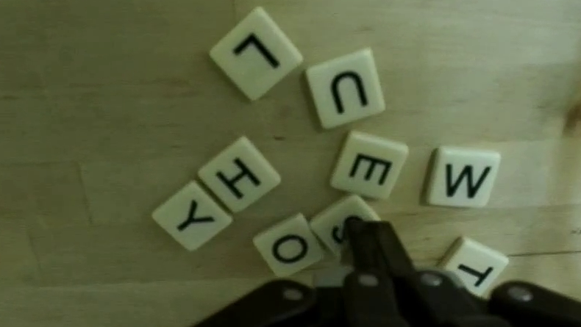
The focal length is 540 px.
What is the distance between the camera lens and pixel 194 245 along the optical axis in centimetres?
17.3

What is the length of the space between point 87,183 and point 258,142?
2.19 inches

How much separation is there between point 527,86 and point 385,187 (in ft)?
0.162

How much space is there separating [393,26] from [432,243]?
74 mm

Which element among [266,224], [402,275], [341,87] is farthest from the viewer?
[266,224]

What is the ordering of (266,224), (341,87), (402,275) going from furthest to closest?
(266,224) > (341,87) > (402,275)

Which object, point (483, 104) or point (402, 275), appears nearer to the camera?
point (402, 275)

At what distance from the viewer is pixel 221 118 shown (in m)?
0.160

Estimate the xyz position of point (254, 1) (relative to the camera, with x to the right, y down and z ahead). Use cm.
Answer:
(-1.0, -4.3, 14.7)

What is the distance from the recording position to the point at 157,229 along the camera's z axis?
0.175 metres

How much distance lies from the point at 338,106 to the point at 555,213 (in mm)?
84

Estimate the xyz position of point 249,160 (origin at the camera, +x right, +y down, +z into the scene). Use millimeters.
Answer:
(-12, -1, 162)

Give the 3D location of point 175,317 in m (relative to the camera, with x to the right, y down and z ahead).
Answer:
(-0.042, 0.056, 0.191)

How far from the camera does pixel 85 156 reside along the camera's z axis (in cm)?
16.3

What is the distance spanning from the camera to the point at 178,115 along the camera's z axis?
159 millimetres

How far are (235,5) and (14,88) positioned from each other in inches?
2.66

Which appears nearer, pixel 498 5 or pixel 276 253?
pixel 498 5

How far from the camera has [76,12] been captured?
145 mm

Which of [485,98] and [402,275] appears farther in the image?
[485,98]

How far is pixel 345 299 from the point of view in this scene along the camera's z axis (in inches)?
4.60

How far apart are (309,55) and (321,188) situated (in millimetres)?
42

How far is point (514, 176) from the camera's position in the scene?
0.174 meters

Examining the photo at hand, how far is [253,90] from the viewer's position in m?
0.153
